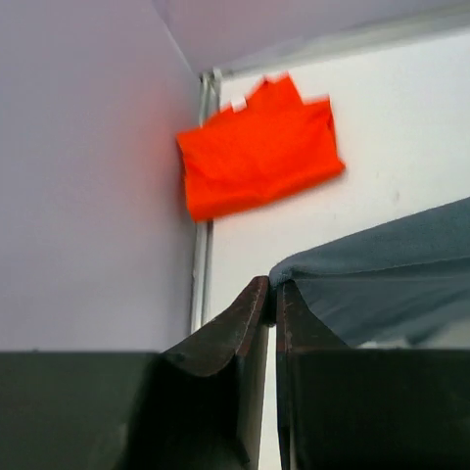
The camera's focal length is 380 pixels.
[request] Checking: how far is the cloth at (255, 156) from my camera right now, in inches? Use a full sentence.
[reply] The estimated depth of the cloth at (255, 156) from the camera is 23.6 inches.
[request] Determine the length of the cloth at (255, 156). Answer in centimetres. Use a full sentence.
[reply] Physically, the cloth at (255, 156) is about 24.1 centimetres in length.
